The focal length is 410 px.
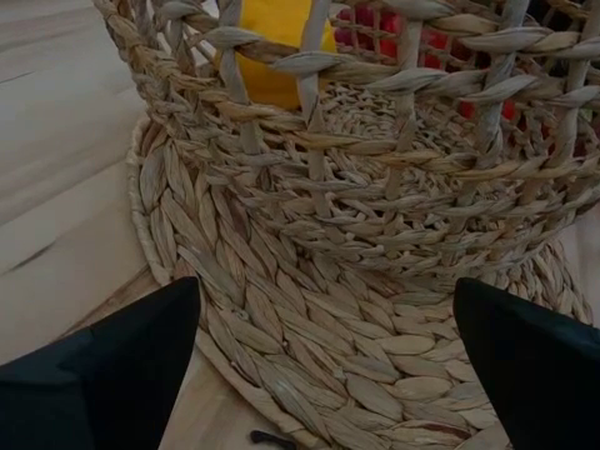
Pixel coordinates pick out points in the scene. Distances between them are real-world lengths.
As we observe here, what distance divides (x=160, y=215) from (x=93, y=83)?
125mm

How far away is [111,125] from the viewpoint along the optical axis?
25.3cm

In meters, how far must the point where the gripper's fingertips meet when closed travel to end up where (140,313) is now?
0.051

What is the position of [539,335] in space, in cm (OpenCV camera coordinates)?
(4.5, 2.1, 7.5)

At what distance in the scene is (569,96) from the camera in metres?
0.120

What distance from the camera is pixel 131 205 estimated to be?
21.2cm

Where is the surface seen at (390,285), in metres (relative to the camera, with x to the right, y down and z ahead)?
(0.054, 0.036, 0.242)

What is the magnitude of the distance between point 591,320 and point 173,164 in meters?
0.330

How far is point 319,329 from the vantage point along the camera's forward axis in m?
0.205

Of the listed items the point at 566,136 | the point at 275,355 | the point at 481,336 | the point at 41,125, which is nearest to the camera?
the point at 481,336

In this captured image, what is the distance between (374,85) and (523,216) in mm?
92

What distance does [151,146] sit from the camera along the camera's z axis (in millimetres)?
245

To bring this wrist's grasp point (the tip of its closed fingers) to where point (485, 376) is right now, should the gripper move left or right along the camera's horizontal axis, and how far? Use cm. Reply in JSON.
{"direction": "right", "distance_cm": 3.3}

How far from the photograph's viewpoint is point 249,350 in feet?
0.606

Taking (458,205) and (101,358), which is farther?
(458,205)

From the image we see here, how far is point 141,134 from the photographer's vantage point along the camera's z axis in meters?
0.249

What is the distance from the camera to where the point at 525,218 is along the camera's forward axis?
0.169 metres

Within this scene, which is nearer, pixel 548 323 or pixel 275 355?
pixel 548 323

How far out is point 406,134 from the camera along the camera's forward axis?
134 millimetres

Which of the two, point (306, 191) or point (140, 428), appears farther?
point (306, 191)

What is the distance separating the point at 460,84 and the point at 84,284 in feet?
0.564

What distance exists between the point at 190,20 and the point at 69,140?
0.453ft

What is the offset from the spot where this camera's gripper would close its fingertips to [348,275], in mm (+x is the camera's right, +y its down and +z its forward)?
(18, 9, 126)

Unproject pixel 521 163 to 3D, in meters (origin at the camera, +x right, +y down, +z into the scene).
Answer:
(0.078, -0.022, 0.143)

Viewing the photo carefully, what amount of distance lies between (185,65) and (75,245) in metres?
0.102

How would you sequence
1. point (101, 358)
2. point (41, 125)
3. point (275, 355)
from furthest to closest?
point (41, 125)
point (275, 355)
point (101, 358)

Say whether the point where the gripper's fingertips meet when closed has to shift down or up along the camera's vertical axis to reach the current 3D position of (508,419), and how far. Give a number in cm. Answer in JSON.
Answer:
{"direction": "down", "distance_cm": 2.1}
